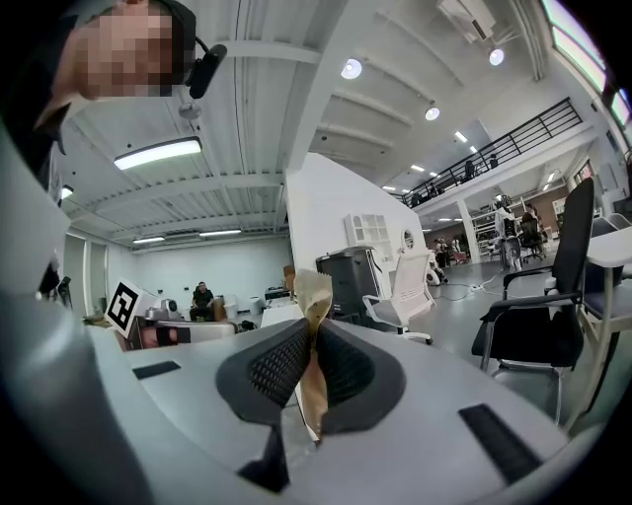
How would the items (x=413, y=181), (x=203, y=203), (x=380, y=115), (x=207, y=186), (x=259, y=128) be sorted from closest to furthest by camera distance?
(x=259, y=128) → (x=207, y=186) → (x=203, y=203) → (x=380, y=115) → (x=413, y=181)

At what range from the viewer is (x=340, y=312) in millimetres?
1549

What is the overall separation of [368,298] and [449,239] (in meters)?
7.072

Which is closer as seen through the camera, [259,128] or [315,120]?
[315,120]

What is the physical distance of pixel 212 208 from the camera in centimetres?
304.3

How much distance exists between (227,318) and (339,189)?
4.912 meters

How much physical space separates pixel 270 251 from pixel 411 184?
7124 mm

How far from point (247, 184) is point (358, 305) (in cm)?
240.3

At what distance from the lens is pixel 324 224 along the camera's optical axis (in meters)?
2.890

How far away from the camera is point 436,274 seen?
2.986 metres

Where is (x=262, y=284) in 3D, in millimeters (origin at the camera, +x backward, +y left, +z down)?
(-4775, 1830, 1212)

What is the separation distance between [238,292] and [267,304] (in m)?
3.163

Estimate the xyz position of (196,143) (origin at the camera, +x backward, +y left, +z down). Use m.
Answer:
(-1.060, 1.201, -1.045)

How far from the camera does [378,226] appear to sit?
314.6cm

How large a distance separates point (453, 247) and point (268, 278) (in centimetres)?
734.1

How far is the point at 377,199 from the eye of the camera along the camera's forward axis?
138.10 inches

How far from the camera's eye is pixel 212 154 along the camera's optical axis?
1.410 m

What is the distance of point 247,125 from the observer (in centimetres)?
136.0

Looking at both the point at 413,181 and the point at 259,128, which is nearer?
the point at 259,128

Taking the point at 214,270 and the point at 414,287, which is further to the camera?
the point at 214,270

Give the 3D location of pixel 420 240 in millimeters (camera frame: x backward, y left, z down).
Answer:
(-3841, -2993, -240)

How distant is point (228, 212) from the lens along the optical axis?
136.00 inches

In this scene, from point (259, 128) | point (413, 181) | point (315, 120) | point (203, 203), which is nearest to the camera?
point (315, 120)
